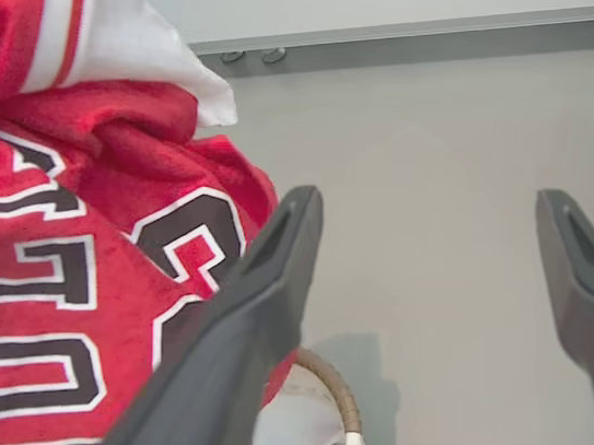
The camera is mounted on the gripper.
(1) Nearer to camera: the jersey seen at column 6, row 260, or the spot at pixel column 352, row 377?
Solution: the jersey seen at column 6, row 260
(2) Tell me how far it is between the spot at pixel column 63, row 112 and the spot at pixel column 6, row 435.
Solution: 0.102 m
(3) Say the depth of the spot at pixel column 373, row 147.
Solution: 0.654 m
